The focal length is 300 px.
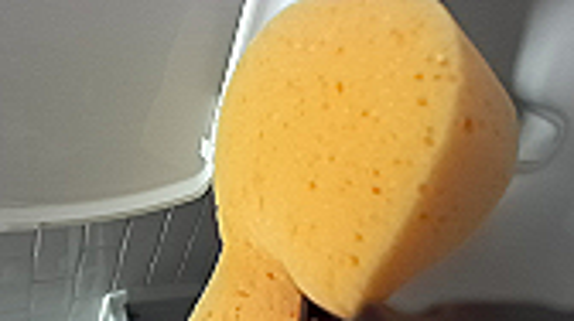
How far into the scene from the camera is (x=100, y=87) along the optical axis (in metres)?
0.241

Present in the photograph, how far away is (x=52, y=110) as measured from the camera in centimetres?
23.5

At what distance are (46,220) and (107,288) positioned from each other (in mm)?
570

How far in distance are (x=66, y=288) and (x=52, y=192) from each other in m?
0.543

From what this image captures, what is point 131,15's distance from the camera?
230 millimetres

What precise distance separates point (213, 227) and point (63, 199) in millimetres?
567

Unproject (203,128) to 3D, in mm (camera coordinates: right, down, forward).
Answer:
(-70, -33, 278)

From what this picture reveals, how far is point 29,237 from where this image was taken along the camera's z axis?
54.1 centimetres

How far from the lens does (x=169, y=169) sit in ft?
0.918

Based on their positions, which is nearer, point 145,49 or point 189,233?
point 145,49

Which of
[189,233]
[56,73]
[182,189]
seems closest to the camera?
[56,73]

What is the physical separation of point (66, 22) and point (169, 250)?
0.640 meters

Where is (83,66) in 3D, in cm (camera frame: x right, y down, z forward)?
(-15.3, -7.6, 23.3)

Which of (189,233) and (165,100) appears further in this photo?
(189,233)

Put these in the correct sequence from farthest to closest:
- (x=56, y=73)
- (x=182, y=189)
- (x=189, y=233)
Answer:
1. (x=189, y=233)
2. (x=182, y=189)
3. (x=56, y=73)

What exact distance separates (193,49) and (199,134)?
7.5cm

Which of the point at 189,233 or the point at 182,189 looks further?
the point at 189,233

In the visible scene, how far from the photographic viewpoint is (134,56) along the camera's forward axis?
241 mm

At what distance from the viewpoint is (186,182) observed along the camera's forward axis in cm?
28.7

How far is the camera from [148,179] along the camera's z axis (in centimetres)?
27.6

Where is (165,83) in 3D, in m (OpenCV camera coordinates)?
(-0.097, -0.068, 0.255)

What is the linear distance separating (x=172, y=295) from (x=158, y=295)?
1.53 inches

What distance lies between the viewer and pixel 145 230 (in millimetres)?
680
